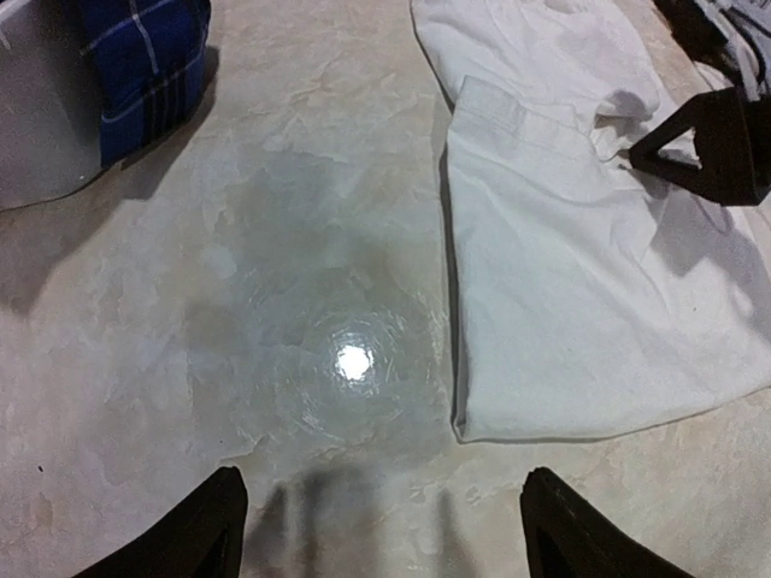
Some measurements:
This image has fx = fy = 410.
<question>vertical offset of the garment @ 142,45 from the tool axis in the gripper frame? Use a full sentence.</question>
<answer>In the gripper's own frame, the vertical correction needed to align with the garment @ 142,45 is 5.1 inches up.</answer>
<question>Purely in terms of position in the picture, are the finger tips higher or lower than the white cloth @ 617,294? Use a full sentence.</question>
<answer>The finger tips are lower in the picture.</answer>
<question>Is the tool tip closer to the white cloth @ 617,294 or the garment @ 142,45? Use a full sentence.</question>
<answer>Comparing the white cloth @ 617,294 with the garment @ 142,45, the fingertips are nearer to the white cloth.</answer>
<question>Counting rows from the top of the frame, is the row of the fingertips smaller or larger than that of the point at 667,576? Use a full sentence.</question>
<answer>The row number is smaller for the fingertips.</answer>
